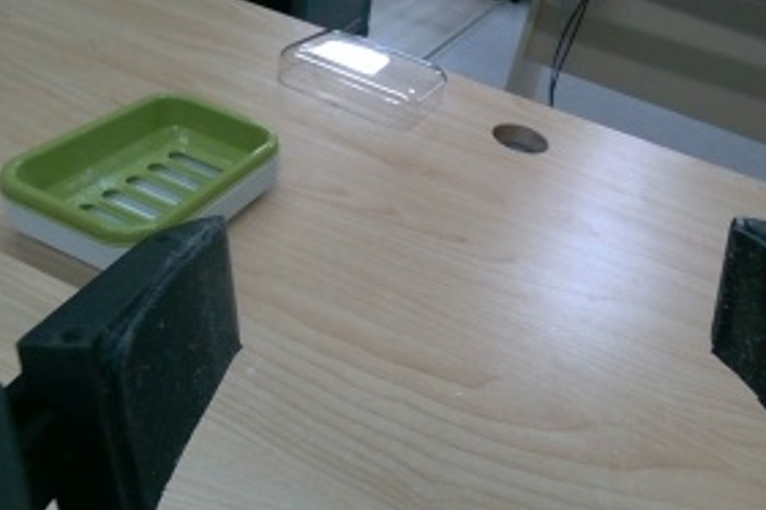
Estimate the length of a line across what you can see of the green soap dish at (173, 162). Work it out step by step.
Real size ≈ 13.7 cm
Opposite edges: (15, 225), (261, 128)
Apparent size = √((261 - 15)² + (225 - 128)²) = 264 px
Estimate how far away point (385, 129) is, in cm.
47.4
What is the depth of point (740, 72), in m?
1.377
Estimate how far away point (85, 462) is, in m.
0.064
